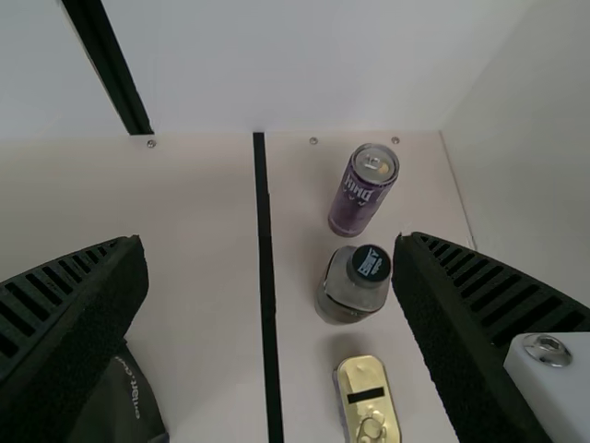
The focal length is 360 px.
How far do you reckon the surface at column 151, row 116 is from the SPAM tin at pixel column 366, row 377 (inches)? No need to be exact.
Estimated: 18 inches.
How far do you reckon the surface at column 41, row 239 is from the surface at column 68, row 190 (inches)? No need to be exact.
Estimated: 3 inches.
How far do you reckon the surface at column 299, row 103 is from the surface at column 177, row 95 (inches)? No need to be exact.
Estimated: 7 inches.
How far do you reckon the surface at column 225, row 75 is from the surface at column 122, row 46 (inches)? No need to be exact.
Estimated: 5 inches.
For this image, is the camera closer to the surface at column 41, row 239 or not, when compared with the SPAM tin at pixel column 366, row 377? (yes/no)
No
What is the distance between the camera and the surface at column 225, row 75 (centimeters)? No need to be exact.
Roughly 48 centimeters.
